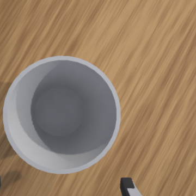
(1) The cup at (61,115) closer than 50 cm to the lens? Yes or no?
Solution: yes
